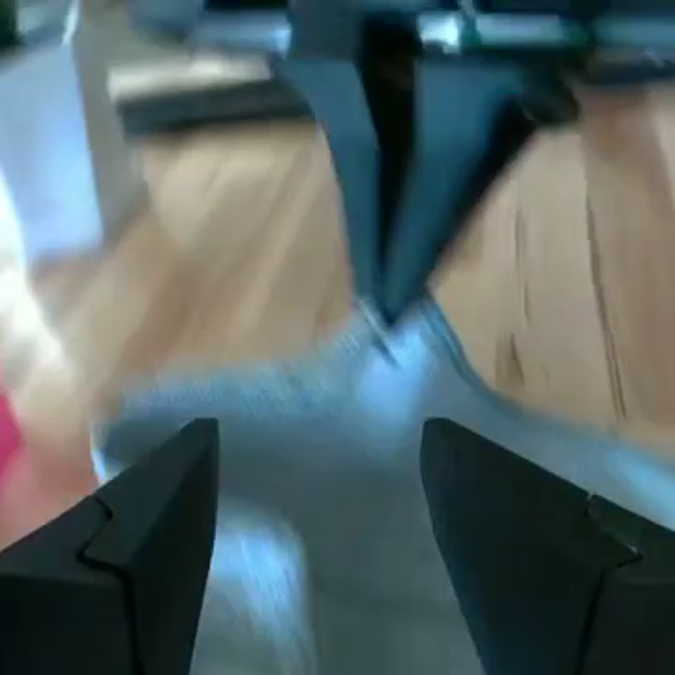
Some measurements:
Input: Hey, is the grey cloth located at (330, 600) within 26 centimeters of your fingertips right now?
Output: Yes.
